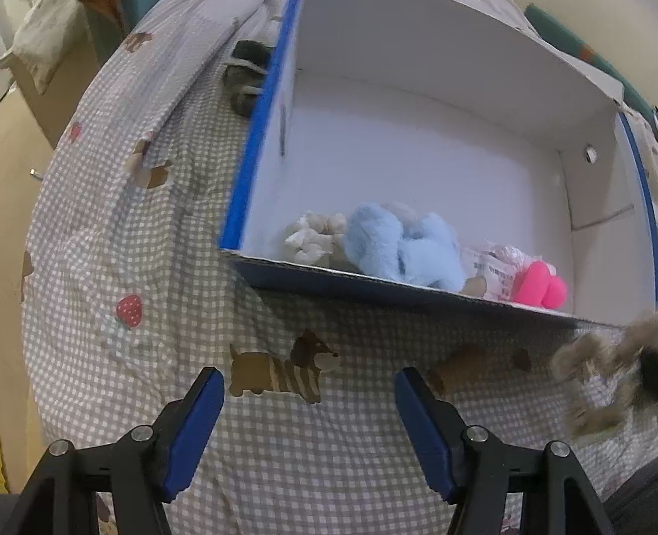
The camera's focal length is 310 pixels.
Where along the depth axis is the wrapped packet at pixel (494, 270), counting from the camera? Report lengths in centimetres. Roughly 23.7 cm.
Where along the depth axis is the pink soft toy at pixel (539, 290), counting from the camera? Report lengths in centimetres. Roughly 20.7 cm.
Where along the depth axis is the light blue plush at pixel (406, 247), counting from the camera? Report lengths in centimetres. Roughly 14.7 cm.
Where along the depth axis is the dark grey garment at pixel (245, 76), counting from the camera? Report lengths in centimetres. Roughly 29.1 cm.
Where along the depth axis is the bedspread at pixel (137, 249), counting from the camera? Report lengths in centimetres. Roughly 20.9 cm.
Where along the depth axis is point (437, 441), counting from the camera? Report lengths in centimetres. Roughly 7.2 cm.
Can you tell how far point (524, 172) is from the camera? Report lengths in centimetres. Roughly 28.2 cm from the viewpoint.
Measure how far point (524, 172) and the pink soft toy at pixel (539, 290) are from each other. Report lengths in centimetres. Roughly 15.2 cm.
